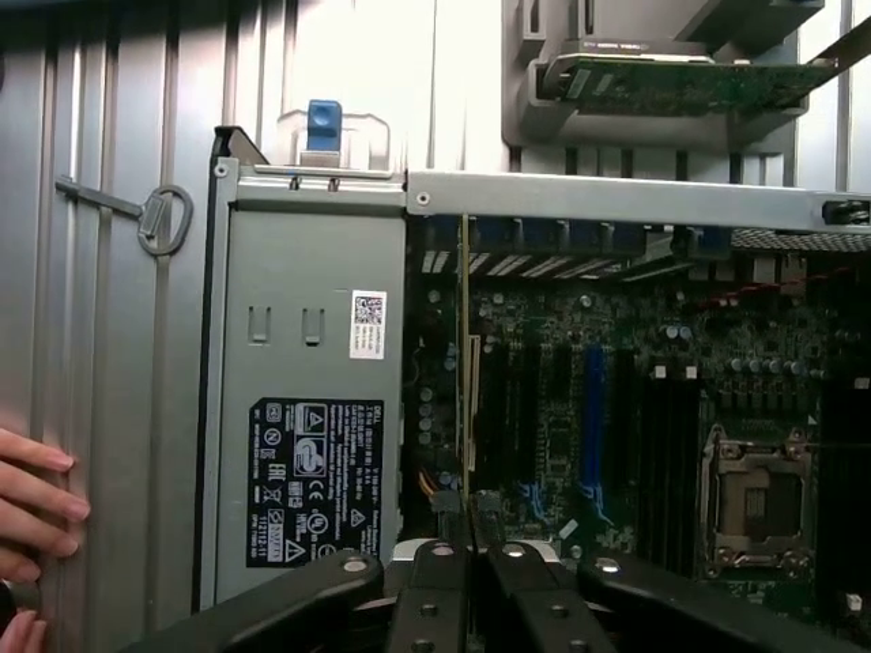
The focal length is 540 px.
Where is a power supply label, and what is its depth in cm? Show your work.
Position in the image: (313, 448)
Endpoints: (248, 482), (380, 485)
Size in pixels = sqrt((380 - 248)^2 + (485 - 482)^2) = 132 px
Real size ≈ 4.9 cm
Distance = focal length * real size / size in pixels = 540 * 4.9 / 132 = 20.0 cm
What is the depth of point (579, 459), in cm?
35.2
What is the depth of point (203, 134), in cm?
36.0
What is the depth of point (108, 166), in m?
0.357
